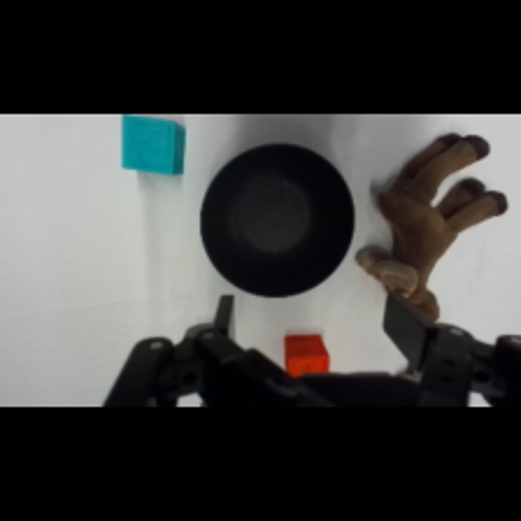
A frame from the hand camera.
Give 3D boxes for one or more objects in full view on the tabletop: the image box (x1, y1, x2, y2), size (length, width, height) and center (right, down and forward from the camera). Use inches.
- brown plush toy: [358, 135, 507, 321], [8.1, 5.6, 2.7], [8.3, -1.9, 14.0] in
- black bowl: [200, 144, 354, 298], [6.9, 6.8, 2.3], [0.8, -1.9, 14.1] in

